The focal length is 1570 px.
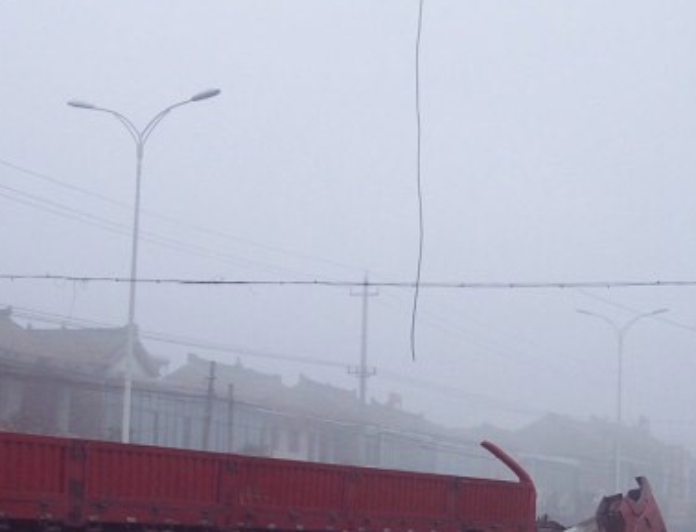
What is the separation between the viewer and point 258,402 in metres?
68.0

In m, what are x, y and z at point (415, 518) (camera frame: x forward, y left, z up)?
(20.88, -0.90, -3.38)

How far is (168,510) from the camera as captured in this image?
16.6m

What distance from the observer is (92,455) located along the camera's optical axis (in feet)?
51.5

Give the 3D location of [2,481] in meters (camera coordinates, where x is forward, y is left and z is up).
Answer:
(14.68, 3.26, -2.03)

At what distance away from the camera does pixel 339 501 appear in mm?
19414

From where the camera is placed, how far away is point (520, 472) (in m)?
23.2

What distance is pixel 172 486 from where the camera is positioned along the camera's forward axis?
54.9ft

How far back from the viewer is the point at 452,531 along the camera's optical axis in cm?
2169

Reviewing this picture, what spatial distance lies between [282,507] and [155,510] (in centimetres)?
230

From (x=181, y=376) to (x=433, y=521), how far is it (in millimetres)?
57941

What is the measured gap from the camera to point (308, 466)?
18624 millimetres

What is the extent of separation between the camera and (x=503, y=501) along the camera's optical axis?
908 inches

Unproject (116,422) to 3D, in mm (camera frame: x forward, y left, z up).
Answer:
(56932, 8432, -5718)
